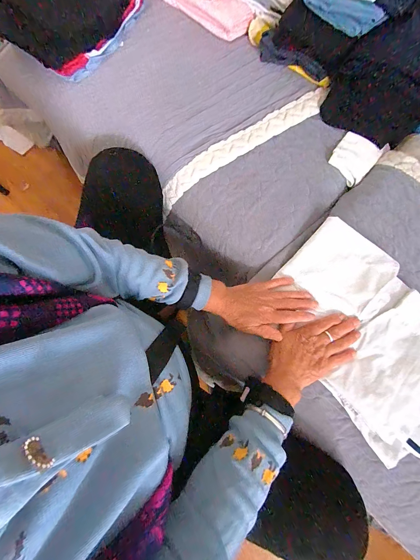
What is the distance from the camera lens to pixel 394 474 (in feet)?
1.308

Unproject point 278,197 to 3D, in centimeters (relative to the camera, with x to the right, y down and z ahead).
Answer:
(13.9, -16.7, 49.5)

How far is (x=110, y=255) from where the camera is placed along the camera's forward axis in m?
0.320

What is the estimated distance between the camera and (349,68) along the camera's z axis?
0.500m

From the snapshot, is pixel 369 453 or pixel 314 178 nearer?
pixel 369 453

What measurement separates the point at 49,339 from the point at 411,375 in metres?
0.507

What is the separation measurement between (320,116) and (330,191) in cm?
17.0

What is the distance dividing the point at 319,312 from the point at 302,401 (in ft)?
0.510

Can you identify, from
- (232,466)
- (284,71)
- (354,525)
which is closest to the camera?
(232,466)

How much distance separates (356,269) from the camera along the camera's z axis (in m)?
0.444

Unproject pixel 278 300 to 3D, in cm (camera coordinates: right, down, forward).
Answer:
(12.2, 3.6, 43.8)

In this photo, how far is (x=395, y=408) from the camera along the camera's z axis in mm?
383

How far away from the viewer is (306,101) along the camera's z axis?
1.725ft

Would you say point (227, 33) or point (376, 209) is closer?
point (376, 209)

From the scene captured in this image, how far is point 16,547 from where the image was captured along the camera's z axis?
0.119 m

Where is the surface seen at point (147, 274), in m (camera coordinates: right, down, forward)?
(-0.090, -0.007, 0.356)

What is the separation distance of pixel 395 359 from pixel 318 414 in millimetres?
157

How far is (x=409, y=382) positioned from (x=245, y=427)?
283 millimetres

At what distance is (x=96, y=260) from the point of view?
0.971 feet

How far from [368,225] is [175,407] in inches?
18.43

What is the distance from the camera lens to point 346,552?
330mm

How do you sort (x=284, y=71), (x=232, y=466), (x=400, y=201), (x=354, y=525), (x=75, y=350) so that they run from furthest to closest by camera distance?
(x=284, y=71) → (x=400, y=201) → (x=354, y=525) → (x=232, y=466) → (x=75, y=350)

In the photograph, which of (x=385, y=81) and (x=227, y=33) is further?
(x=227, y=33)
